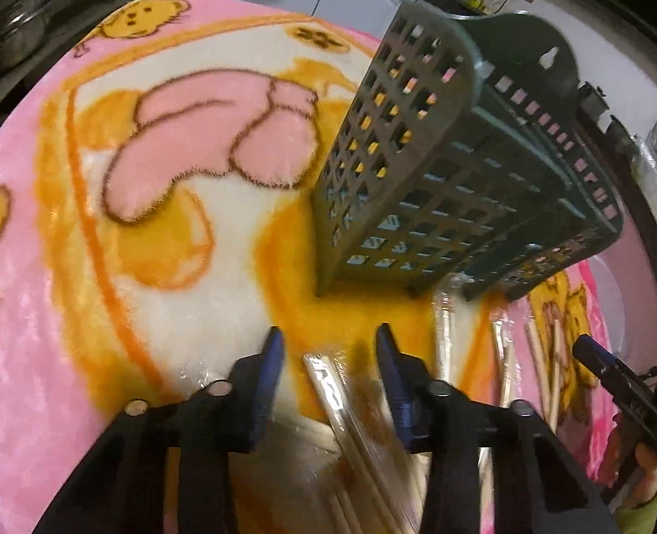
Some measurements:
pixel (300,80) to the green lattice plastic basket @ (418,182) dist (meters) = 0.212
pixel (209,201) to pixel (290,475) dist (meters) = 0.138
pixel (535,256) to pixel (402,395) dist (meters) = 0.121
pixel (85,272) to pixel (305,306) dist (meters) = 0.110
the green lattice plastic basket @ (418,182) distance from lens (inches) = 3.1
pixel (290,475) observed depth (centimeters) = 9.8
